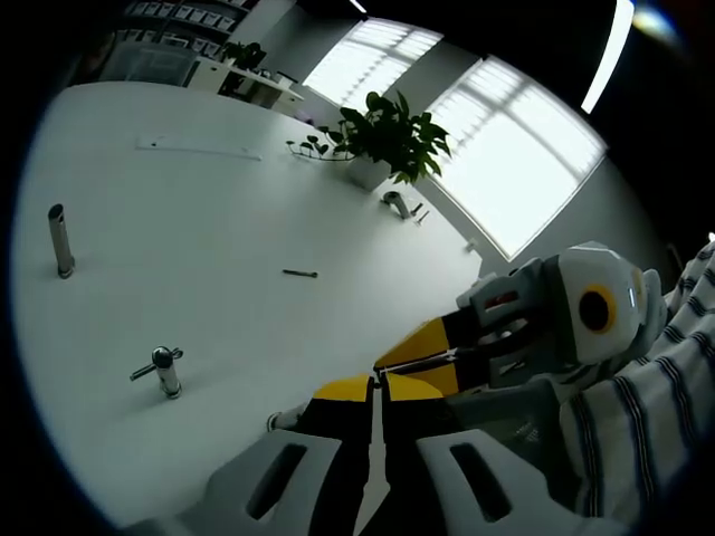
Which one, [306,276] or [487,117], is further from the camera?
[487,117]

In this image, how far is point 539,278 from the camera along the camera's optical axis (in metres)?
0.131

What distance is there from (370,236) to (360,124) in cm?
39.6

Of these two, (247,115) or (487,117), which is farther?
(487,117)

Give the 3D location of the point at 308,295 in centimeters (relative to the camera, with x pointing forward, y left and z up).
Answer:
(28.4, 8.0, -2.8)

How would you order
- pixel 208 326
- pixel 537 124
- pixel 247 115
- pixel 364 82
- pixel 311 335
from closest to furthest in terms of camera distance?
pixel 208 326
pixel 311 335
pixel 247 115
pixel 537 124
pixel 364 82

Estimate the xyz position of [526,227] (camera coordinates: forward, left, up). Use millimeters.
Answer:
(2002, -1554, 462)

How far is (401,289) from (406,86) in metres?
2.878

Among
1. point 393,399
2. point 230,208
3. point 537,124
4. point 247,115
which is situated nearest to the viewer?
point 393,399

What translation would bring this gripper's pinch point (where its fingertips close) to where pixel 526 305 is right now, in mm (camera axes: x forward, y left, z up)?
(14, -96, 37)

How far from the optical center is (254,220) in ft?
0.998

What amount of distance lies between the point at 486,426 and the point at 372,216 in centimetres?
57.0

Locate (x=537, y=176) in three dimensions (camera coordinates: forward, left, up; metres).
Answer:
(1.821, -1.664, 0.970)

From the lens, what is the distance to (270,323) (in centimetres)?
21.9

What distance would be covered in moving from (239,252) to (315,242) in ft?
0.467

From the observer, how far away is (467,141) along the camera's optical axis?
2064 mm

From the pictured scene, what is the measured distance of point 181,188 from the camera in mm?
233

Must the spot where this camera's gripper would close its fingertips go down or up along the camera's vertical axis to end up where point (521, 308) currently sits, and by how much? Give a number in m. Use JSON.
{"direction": "up", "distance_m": 0.035}

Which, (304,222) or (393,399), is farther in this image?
(304,222)

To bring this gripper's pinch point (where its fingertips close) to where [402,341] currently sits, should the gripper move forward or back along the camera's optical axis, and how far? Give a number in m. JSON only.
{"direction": "forward", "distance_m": 0.019}

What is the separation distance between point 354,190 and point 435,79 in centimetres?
250.9

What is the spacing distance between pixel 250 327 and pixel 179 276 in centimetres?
9.1

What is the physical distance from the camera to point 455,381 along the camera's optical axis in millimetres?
124

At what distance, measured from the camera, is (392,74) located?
230.2 cm

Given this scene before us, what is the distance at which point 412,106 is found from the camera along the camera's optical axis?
2.205 m

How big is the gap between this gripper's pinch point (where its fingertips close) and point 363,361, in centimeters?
15.9

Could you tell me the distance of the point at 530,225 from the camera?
198.2 cm
